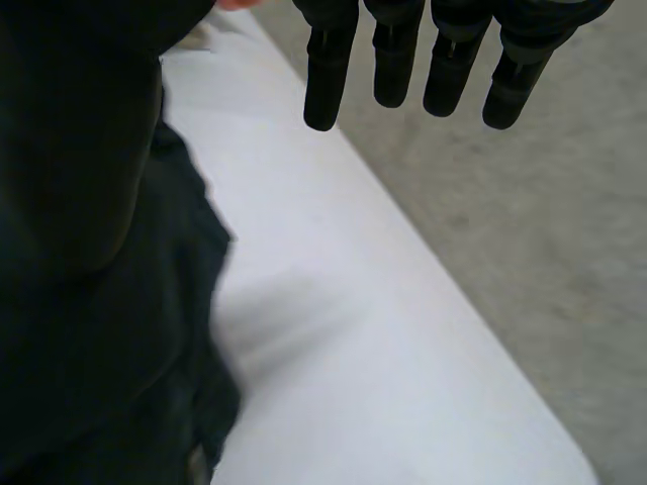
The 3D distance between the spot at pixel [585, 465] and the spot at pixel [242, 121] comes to 72.3 cm.
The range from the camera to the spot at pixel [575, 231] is 58.1 cm.
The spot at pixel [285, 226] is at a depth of 47.1 cm.
